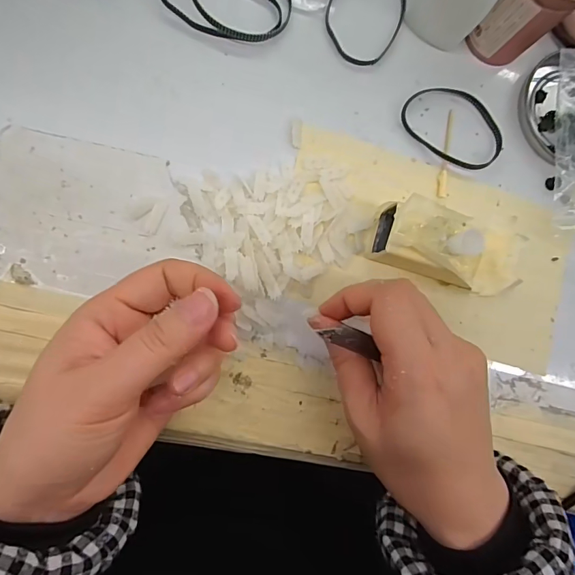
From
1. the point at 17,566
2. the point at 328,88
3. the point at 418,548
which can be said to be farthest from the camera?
the point at 328,88

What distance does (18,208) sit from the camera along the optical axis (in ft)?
0.750

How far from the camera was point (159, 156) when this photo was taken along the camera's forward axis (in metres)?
0.243

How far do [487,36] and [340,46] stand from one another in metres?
0.094

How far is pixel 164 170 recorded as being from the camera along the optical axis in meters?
0.243

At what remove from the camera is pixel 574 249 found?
0.284 m

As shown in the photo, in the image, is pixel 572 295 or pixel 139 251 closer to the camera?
pixel 139 251

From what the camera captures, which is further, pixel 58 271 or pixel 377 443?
pixel 58 271

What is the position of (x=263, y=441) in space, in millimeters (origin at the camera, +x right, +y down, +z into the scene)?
(-14, 92, 247)

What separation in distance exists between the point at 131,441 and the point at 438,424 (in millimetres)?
140

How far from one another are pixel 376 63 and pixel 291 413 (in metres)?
0.226

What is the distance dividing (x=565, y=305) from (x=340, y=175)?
179 mm

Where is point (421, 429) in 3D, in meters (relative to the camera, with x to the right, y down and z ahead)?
(0.057, 0.061, 0.178)

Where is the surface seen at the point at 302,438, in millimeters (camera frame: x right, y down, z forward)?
(9, 91, 250)

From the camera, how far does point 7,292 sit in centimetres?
22.6

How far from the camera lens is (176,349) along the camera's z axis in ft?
0.547

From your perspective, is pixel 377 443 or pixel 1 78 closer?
pixel 377 443

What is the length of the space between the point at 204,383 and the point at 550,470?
9.44 inches

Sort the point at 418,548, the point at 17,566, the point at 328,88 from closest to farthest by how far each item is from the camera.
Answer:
1. the point at 17,566
2. the point at 418,548
3. the point at 328,88

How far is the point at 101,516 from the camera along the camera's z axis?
0.207m

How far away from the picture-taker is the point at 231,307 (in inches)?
7.11

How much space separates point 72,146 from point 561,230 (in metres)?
0.309

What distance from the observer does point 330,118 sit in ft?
0.854
